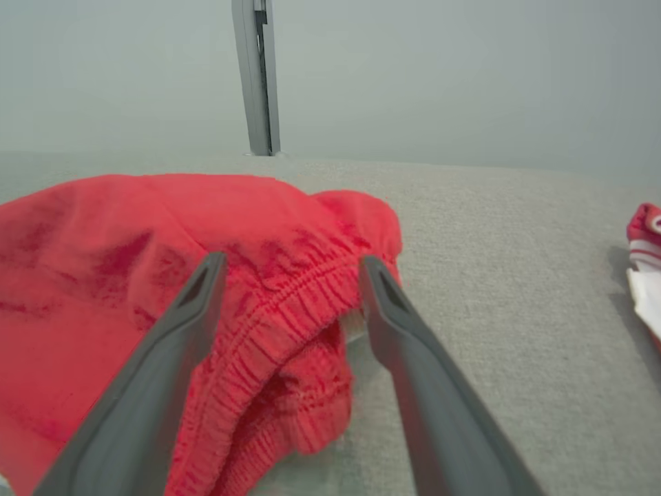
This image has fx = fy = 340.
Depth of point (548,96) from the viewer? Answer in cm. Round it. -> 56
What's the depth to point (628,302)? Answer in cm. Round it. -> 21
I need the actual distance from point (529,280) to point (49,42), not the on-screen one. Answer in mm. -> 833
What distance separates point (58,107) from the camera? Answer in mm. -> 627
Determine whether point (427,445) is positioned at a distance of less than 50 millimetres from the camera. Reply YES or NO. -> NO
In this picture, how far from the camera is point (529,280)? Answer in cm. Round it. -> 22
